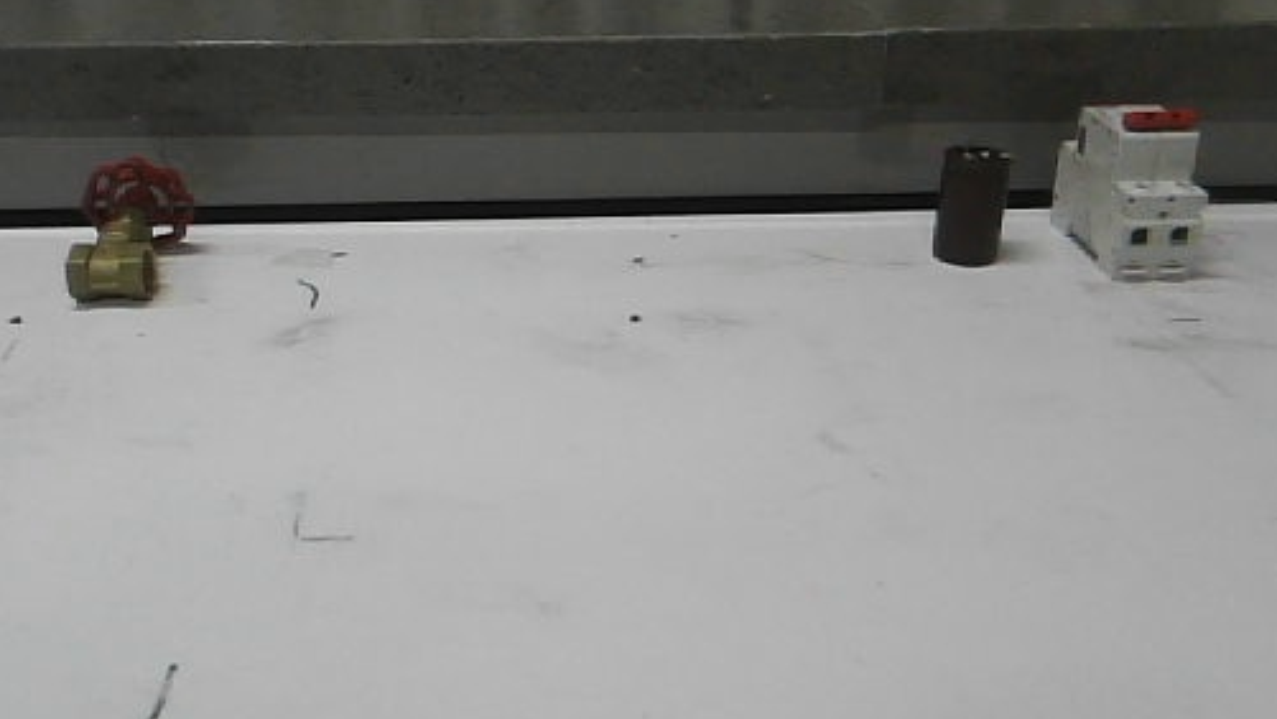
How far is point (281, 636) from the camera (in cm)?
36.2
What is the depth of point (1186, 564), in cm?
38.5
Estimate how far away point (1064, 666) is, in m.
0.34
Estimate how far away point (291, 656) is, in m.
0.35
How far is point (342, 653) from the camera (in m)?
0.35
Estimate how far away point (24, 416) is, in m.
0.48
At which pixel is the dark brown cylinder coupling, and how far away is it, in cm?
(969, 210), 57.8 cm
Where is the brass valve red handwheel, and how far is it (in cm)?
(141, 210), 60.2 cm
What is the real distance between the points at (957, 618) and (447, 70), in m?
0.37
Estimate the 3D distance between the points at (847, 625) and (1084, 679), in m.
0.06
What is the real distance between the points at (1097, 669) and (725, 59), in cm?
36.0
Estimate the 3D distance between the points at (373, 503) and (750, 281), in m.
0.23
